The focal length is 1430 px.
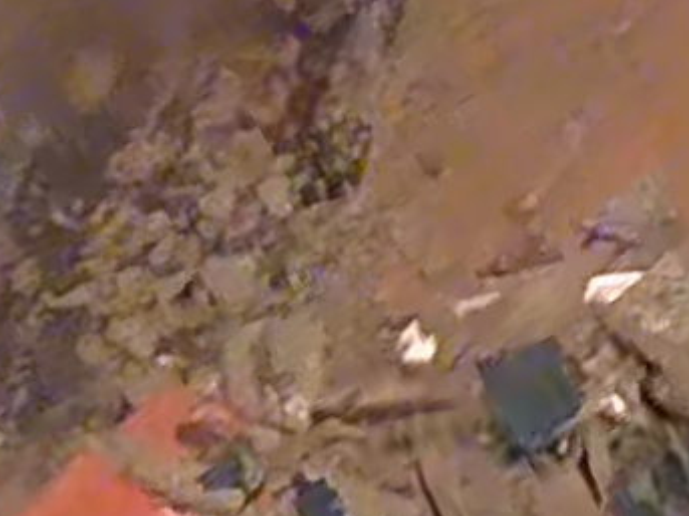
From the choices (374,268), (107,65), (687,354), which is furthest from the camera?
(107,65)

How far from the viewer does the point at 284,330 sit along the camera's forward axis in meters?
0.642

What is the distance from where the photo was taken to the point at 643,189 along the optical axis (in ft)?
2.215

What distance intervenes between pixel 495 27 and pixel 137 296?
0.226 m

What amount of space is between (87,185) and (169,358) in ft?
0.358

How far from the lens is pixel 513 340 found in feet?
1.957

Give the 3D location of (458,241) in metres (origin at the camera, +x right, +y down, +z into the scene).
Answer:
(0.054, -0.008, 0.675)

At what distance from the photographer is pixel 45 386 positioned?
0.677m

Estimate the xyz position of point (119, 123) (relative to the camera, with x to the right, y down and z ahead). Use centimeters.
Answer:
(-11.1, -6.7, 72.8)

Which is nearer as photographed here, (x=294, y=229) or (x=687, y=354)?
(x=687, y=354)

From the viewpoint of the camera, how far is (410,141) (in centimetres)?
70.8

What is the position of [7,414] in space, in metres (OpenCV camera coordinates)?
(-0.154, 0.072, 0.677)

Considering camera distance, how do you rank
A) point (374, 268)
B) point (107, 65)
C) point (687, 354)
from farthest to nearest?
point (107, 65) → point (374, 268) → point (687, 354)

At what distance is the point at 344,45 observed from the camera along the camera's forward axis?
0.735 meters

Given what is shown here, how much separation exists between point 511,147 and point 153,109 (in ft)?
0.588

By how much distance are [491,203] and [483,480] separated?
6.04 inches

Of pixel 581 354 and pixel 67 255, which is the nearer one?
pixel 581 354

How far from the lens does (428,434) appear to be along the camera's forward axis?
1.989ft

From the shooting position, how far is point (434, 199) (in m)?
0.690

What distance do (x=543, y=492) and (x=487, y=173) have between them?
0.589 ft

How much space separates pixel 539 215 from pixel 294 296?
12.2 cm

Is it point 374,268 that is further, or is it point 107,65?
point 107,65

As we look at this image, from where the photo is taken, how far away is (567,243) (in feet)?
2.168
